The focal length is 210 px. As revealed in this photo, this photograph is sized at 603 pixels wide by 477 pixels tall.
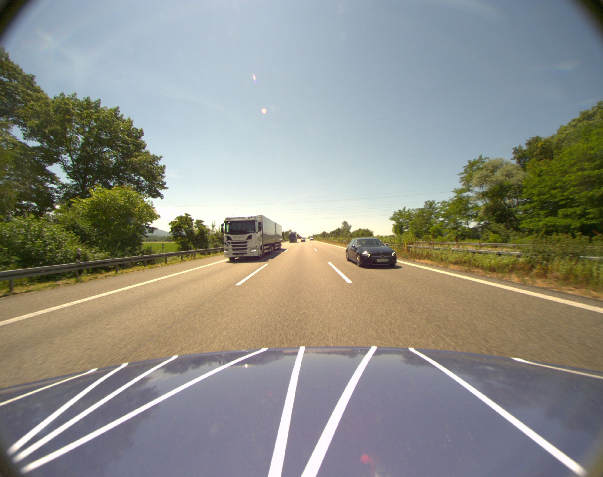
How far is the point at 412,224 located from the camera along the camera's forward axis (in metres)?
56.2

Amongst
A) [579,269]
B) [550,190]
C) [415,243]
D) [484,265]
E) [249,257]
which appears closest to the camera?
[579,269]

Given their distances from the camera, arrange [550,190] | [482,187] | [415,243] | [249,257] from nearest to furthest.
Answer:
1. [249,257]
2. [415,243]
3. [550,190]
4. [482,187]

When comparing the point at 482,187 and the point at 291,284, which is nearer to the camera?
the point at 291,284

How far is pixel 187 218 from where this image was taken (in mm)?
23985

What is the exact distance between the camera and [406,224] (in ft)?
202

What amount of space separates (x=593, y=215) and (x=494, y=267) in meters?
27.2

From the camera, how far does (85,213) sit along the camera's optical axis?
16270 millimetres

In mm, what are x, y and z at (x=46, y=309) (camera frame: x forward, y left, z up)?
(5675, 6868, -1828)

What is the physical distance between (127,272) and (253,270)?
7215 millimetres

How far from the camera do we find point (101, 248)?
43.1 ft

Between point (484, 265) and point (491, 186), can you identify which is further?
point (491, 186)

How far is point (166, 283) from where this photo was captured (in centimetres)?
871

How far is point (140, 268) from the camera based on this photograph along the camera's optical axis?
12898mm

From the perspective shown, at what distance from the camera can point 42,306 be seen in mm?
5960

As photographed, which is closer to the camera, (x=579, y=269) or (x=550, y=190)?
(x=579, y=269)

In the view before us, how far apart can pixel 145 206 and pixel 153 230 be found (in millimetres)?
20523

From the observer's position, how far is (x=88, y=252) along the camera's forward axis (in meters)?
11.8

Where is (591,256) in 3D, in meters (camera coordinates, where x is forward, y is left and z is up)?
(6.25, -8.54, -0.45)

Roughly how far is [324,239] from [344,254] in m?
62.9

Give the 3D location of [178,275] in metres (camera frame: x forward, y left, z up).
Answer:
(10.43, 6.13, -1.70)

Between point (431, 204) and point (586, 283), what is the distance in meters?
51.7

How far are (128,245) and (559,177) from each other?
156ft
